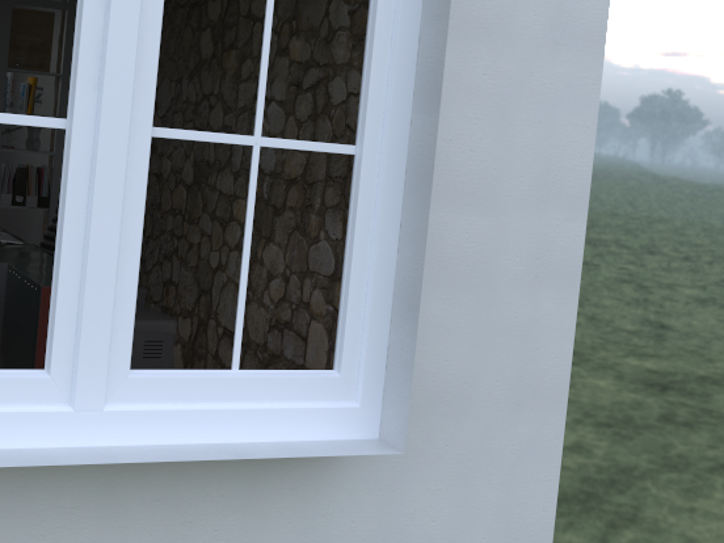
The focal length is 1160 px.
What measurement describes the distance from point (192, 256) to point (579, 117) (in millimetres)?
3098

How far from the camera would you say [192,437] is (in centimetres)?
274

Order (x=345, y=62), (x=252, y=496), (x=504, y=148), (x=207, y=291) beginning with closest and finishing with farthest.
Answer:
(x=252, y=496) → (x=504, y=148) → (x=345, y=62) → (x=207, y=291)

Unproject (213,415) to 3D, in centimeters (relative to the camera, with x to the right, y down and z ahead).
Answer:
(-35, 34, 276)

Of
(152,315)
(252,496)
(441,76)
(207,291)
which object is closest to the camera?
(441,76)

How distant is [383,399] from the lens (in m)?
2.98

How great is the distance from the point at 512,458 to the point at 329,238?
1567 mm

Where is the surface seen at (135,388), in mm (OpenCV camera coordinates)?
(-520, 270, 2670)

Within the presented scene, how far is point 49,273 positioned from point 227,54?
4.98ft

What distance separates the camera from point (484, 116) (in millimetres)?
3170

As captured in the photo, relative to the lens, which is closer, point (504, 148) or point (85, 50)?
point (85, 50)

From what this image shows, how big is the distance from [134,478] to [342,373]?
0.57 metres

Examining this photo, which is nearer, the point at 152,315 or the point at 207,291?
the point at 207,291

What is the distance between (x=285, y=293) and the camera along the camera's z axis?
5.05 m

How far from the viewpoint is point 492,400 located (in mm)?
3321

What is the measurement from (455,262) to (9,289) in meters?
2.53

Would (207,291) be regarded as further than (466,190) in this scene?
Yes

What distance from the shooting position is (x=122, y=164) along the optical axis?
8.39ft

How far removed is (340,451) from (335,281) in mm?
1863

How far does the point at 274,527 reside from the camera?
3.04 meters

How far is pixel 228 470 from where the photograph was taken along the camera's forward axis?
2.95 m

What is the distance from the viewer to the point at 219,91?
18.9ft

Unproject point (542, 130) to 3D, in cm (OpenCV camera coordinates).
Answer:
(50, -39, 327)
